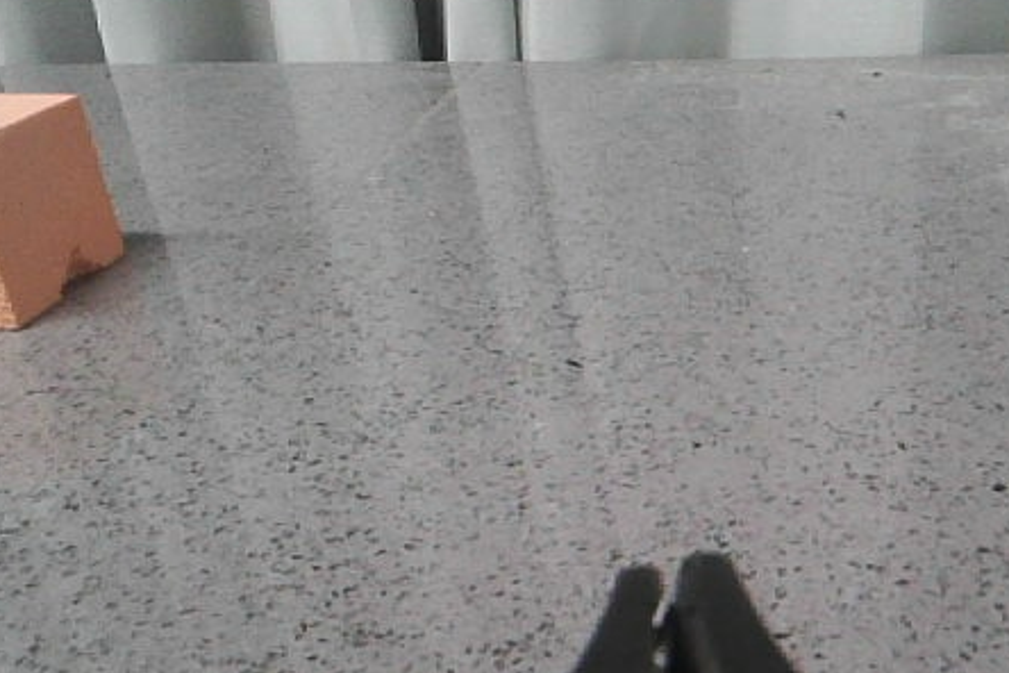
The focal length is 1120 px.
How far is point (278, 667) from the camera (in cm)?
22.4
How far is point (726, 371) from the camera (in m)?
0.32
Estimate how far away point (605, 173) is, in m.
0.48
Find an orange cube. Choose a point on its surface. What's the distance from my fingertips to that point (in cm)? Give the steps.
Where the fingertips would meet: pixel (698, 646), depth ≈ 11.7 cm
Orange cube: pixel (23, 203), depth ≈ 36.0 cm
Forward = object depth − fingertip depth = 36.0 − 11.7 = 24.3 cm
Right of the fingertips ≈ -20.9 cm
Down from the fingertips ≈ -7.5 cm
Distance = √(forward² + right² + down²) = √(24.3² + (-20.9)² + (-7.5)²) = 32.9 cm
